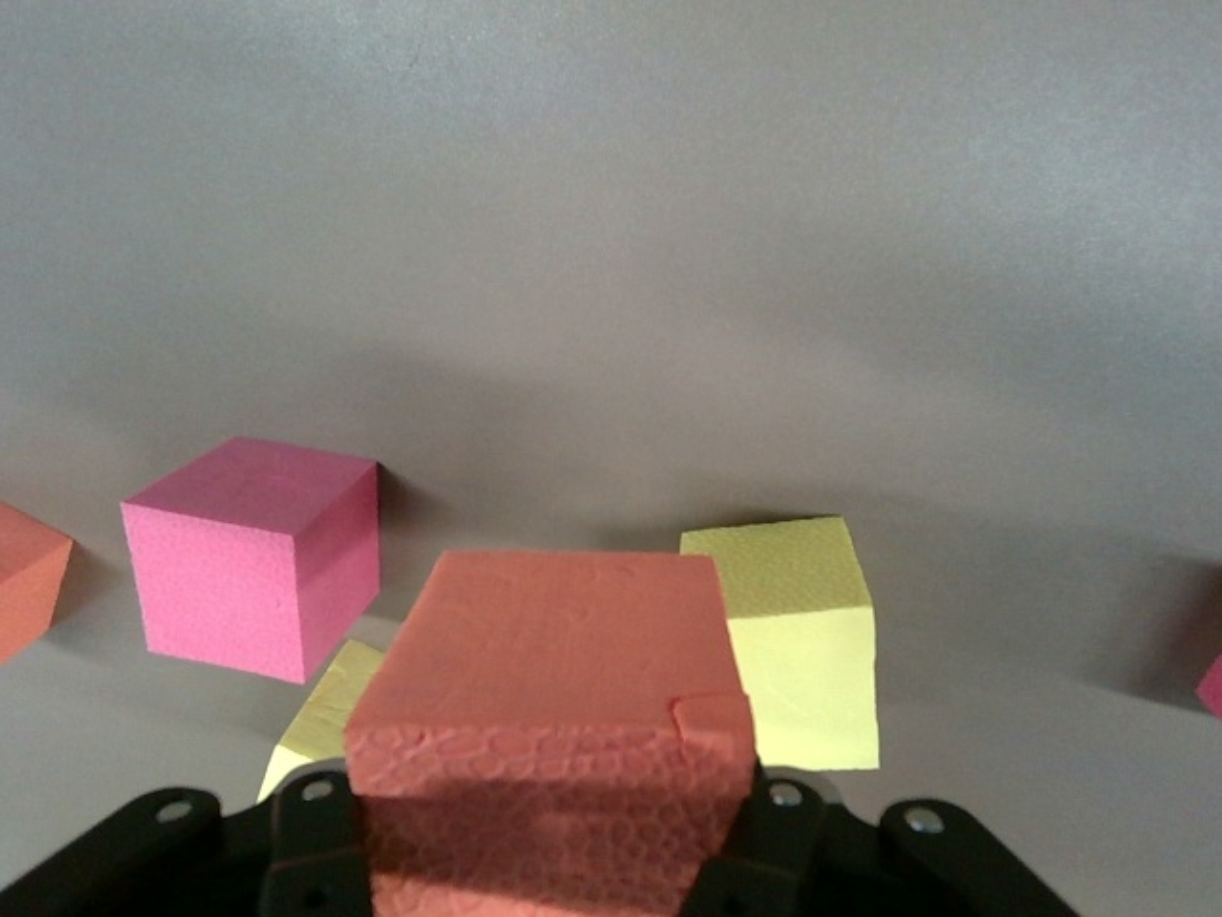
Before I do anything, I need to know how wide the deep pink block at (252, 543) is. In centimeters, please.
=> 9.0
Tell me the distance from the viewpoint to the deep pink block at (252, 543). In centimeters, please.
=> 23.3
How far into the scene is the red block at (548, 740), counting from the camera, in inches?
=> 4.1
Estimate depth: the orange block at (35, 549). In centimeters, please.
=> 30.7
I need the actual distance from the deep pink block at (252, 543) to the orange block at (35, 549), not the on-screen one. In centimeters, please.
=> 14.9
